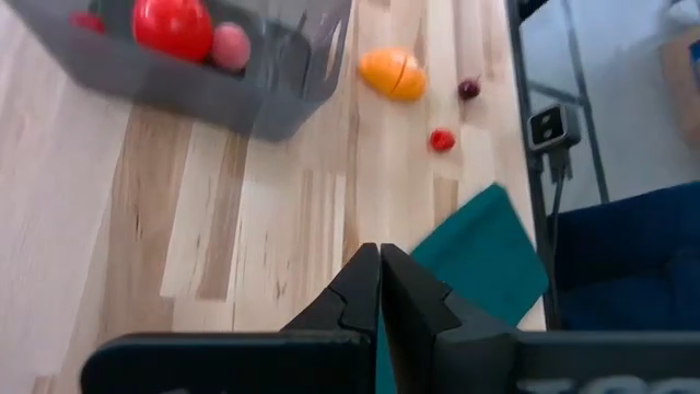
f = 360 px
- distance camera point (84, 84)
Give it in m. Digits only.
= 0.253
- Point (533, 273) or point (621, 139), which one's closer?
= point (533, 273)
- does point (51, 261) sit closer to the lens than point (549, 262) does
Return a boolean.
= True
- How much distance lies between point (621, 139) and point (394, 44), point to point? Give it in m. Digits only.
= 2.439
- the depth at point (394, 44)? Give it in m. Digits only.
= 0.393
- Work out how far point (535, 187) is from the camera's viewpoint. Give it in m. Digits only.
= 0.415
